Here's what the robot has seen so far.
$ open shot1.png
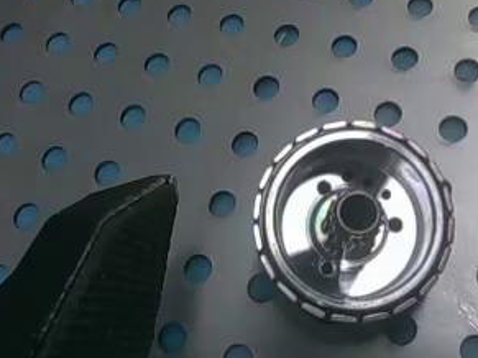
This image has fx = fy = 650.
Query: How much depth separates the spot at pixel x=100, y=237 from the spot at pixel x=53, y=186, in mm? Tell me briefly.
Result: Around 75 mm, I think.
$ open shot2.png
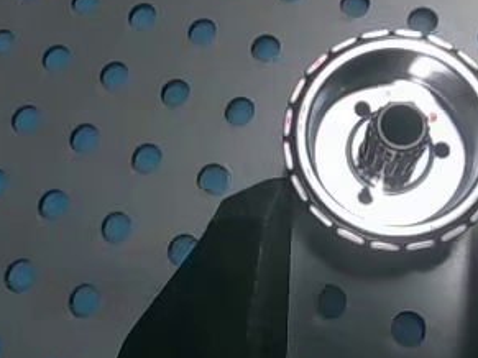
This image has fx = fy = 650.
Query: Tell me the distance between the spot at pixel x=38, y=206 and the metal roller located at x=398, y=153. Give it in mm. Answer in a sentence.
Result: That's roughly 72 mm.
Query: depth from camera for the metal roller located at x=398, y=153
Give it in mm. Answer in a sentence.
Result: I'd say 100 mm.
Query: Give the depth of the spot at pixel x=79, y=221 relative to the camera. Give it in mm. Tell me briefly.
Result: Around 129 mm.
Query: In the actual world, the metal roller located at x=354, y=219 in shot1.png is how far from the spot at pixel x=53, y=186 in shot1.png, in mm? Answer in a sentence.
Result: It's about 76 mm.
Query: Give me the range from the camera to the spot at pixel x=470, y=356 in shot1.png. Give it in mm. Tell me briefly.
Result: Depth: 120 mm.
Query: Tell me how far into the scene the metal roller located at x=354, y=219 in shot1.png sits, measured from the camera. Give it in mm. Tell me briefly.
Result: Estimated at 109 mm.
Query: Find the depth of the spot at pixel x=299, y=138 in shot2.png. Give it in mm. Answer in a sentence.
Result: The camera is 111 mm from the spot at pixel x=299, y=138 in shot2.png.
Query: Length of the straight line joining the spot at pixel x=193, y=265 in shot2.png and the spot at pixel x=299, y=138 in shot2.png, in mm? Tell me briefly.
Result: About 34 mm.
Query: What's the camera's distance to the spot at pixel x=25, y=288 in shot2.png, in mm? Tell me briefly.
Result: 128 mm or so.
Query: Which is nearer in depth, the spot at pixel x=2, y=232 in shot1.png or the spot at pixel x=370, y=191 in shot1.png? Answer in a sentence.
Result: The spot at pixel x=370, y=191 in shot1.png is nearer the lens.
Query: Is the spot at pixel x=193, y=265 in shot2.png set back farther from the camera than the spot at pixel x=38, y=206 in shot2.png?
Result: no
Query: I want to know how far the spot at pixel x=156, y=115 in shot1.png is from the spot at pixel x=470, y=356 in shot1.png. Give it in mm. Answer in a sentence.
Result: That's roughly 87 mm.
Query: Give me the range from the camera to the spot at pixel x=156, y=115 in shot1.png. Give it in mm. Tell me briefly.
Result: 154 mm, roughly.
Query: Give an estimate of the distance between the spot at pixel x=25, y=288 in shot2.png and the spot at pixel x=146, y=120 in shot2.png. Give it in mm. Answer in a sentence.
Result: I'd say 39 mm.
